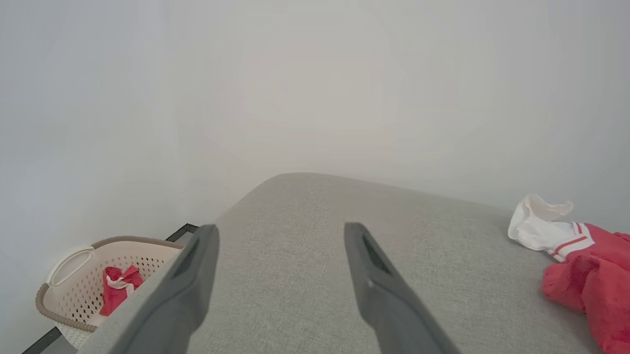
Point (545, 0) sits 47 cm from the camera.
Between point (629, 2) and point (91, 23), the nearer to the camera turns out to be point (629, 2).
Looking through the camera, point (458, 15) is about 51 cm away.
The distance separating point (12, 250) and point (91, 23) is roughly 42 cm.
